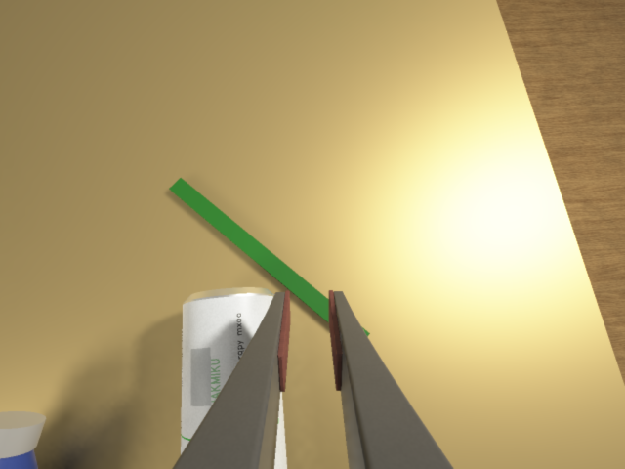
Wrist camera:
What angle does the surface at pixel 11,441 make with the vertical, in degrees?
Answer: 41
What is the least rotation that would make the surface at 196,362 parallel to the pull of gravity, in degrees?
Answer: 60
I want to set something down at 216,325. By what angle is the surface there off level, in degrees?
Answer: 5
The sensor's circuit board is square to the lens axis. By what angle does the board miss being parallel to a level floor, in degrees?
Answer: 17
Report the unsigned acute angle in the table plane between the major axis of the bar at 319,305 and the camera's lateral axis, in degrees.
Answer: 39
